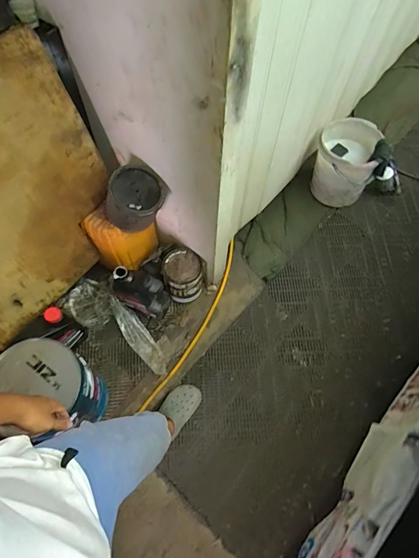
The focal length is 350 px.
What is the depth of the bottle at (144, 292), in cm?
141.2
